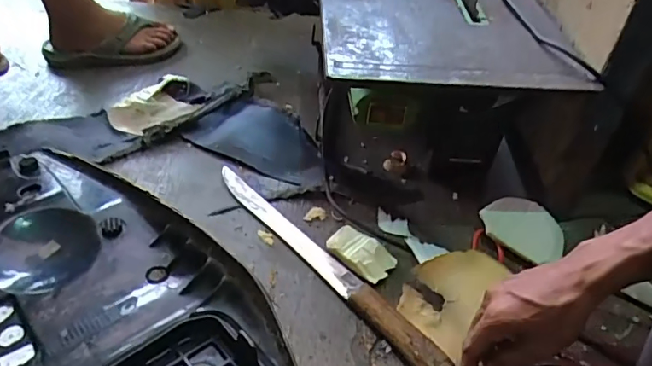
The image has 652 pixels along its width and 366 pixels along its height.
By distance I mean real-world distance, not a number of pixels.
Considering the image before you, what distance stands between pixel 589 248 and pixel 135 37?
812 mm

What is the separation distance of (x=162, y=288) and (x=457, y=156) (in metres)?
0.462

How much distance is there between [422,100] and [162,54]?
0.563 metres

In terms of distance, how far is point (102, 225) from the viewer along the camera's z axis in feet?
1.880

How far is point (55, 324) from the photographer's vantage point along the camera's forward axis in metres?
0.494

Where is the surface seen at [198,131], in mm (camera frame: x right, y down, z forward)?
(-207, -83, 814)

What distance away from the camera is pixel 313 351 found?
0.575 metres

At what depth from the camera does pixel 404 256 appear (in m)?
0.664

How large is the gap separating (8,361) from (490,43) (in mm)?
638

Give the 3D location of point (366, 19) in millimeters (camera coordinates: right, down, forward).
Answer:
(52, -211, 639)

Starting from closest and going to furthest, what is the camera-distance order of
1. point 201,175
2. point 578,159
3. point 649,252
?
point 649,252 < point 578,159 < point 201,175

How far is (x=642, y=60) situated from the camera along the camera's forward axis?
1.927 ft

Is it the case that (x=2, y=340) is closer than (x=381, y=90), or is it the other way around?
(x=2, y=340)

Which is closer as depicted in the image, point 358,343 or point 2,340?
point 2,340

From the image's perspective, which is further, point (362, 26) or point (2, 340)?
point (362, 26)

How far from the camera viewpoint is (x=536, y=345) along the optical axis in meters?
0.449

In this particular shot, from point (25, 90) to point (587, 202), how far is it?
0.948m

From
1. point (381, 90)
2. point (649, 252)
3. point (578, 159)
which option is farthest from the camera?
point (578, 159)

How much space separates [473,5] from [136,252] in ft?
1.790

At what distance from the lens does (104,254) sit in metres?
0.559

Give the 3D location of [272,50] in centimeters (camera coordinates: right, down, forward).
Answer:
(-10.7, -26.7, 100.6)

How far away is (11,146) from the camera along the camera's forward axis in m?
0.727

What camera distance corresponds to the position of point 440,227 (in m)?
0.736
